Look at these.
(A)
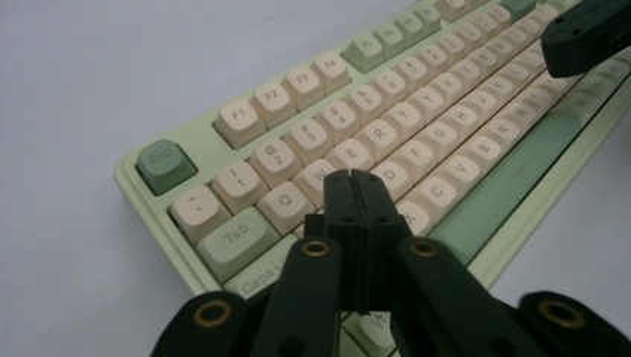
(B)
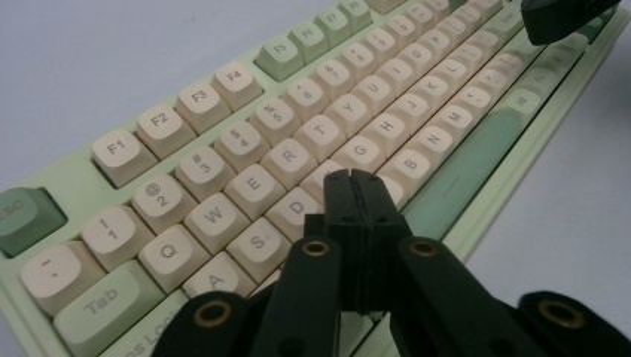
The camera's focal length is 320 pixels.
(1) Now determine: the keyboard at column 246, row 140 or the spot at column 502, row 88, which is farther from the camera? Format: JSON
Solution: {"answer": "spot at column 502, row 88"}
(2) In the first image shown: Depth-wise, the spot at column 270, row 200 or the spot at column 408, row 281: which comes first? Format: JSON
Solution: {"answer": "spot at column 408, row 281"}
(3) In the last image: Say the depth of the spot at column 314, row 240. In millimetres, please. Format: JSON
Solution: {"answer_mm": 73}
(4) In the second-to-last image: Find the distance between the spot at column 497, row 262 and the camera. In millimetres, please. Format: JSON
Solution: {"answer_mm": 129}
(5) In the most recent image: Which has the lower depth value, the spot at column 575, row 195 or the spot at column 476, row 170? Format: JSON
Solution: {"answer": "spot at column 476, row 170"}
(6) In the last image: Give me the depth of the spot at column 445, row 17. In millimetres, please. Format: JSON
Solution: {"answer_mm": 196}
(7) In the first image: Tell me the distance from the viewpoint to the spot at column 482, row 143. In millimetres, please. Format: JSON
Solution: {"answer_mm": 155}
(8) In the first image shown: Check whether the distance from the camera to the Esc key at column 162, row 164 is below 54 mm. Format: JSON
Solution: {"answer": false}
